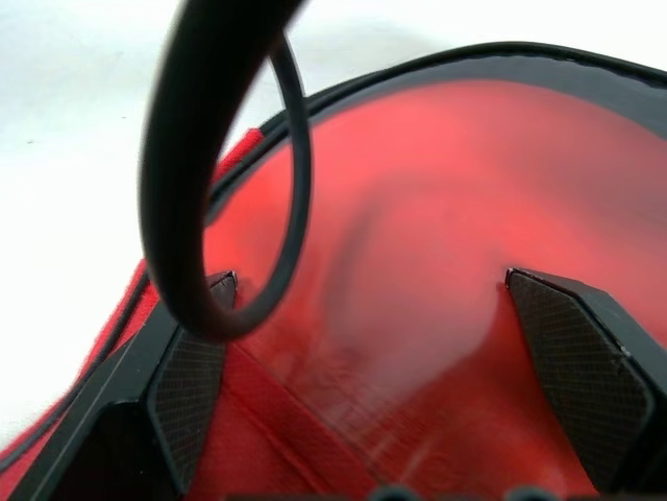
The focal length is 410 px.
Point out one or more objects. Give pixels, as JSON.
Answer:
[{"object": "cable", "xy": [207, 157]}]

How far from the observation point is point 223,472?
81 mm

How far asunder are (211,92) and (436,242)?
0.07 meters

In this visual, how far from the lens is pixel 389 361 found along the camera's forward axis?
8.9cm

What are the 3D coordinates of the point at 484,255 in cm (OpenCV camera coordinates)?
(4.0, 0.1, 10.5)

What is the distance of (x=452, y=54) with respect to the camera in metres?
0.16

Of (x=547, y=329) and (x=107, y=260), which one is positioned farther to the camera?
(x=107, y=260)

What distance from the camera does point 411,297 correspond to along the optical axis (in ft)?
0.32

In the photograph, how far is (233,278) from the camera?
94 millimetres

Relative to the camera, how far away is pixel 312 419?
8.6 centimetres

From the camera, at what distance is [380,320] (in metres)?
0.10

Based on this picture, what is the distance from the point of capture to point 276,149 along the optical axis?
113 millimetres

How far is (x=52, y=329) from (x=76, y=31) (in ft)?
0.48

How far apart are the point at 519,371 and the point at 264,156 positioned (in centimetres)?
8.4

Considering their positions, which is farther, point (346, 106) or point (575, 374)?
point (346, 106)

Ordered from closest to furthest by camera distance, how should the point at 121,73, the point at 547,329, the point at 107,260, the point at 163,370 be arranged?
the point at 163,370, the point at 547,329, the point at 107,260, the point at 121,73

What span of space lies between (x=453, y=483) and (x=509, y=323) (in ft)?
0.12

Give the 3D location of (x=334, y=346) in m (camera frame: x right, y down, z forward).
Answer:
(0.001, 0.022, 0.092)
